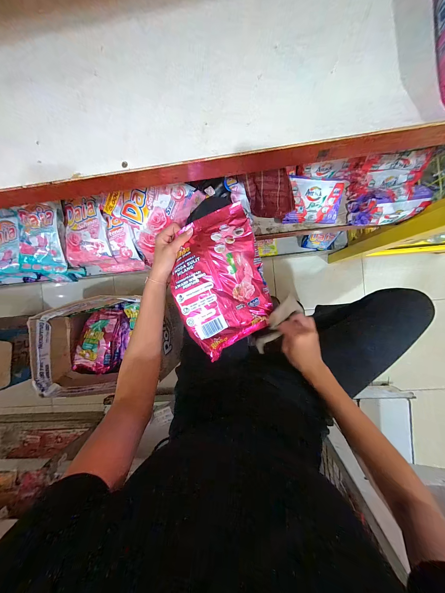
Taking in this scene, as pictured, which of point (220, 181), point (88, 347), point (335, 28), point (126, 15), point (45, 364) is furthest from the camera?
point (88, 347)

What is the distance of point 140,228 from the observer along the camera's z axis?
1.721 feet

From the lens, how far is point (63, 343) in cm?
86.1

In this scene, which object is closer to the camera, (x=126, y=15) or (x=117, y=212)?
(x=126, y=15)

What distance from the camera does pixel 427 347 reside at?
121.0 cm

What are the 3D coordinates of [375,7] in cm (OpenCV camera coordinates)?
(16.4, -30.9, 22.4)

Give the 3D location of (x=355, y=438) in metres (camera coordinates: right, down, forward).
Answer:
(0.224, 0.240, 0.354)

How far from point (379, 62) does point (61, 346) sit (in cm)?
113.5

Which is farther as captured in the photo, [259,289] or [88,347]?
[88,347]

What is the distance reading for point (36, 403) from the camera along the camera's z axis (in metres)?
1.175

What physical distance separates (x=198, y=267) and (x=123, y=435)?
272 mm

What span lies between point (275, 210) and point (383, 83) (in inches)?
12.13

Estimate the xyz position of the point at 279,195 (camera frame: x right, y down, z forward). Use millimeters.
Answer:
(139, -247, 510)

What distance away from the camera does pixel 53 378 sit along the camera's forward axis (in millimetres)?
811

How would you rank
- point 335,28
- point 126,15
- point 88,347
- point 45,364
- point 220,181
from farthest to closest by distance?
point 88,347, point 45,364, point 220,181, point 126,15, point 335,28

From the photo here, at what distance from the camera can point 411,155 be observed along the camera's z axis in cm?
44.7

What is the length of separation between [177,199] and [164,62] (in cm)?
26.0

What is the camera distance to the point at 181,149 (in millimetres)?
247

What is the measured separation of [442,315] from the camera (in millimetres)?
1118

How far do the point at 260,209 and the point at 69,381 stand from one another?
96.9cm

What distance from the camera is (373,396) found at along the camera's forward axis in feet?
2.951

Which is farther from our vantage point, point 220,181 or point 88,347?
point 88,347

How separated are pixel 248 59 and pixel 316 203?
355mm
